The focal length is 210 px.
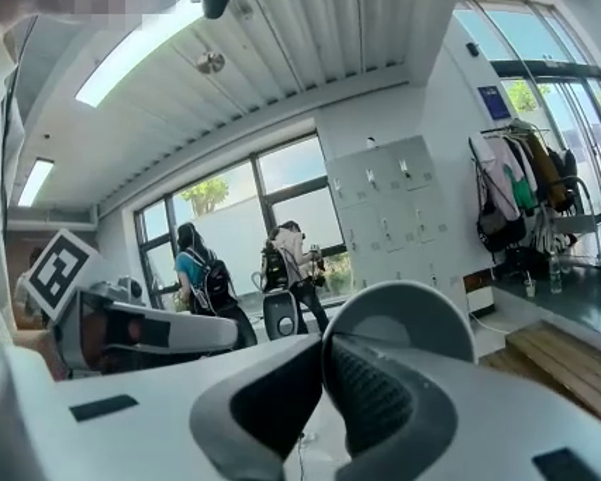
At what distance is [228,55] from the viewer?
1.524 metres

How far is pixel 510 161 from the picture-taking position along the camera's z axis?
4.266ft

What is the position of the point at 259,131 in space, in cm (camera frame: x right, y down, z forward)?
(-53.7, -136.5, 249.4)

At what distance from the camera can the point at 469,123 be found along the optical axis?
176.4 centimetres

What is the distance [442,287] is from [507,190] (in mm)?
1155

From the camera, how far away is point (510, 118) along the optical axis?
5.175 feet

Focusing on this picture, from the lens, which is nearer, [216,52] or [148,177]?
[216,52]

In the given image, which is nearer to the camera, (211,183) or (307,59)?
(307,59)

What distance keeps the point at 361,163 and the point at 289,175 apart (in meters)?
1.241

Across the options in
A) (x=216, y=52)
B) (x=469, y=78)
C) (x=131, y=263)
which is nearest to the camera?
(x=216, y=52)

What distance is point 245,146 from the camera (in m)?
2.631

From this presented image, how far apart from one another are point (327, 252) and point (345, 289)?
19.95 inches

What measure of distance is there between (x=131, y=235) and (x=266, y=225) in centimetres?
278.3

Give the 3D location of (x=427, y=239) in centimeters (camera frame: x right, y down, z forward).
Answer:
(105.0, -0.1, 157.6)

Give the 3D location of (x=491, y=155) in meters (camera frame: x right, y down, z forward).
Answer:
(1.822, -0.824, 1.472)

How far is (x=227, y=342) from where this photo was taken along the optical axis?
159 mm

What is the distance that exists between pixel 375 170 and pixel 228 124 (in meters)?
2.015

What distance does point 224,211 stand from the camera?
306.3 centimetres

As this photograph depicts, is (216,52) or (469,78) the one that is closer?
(216,52)

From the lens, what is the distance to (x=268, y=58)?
165.6 cm

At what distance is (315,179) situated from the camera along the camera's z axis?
260.5 centimetres

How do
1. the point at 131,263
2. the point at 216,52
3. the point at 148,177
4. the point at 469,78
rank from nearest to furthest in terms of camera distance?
the point at 216,52, the point at 469,78, the point at 148,177, the point at 131,263

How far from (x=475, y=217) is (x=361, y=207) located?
132.1cm
